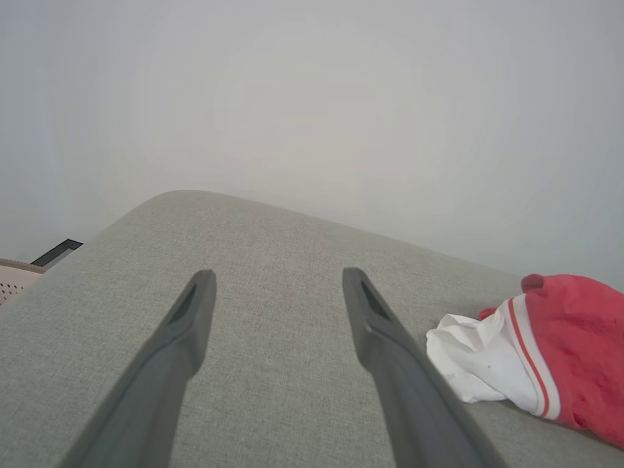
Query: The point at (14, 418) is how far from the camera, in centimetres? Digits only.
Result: 18.4
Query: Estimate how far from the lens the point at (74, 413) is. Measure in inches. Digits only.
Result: 7.7
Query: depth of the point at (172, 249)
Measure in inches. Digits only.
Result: 13.4
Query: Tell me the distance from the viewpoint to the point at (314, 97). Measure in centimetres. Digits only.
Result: 55.0
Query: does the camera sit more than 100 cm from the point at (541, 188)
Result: no
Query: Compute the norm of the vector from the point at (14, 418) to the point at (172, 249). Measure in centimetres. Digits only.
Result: 19.0
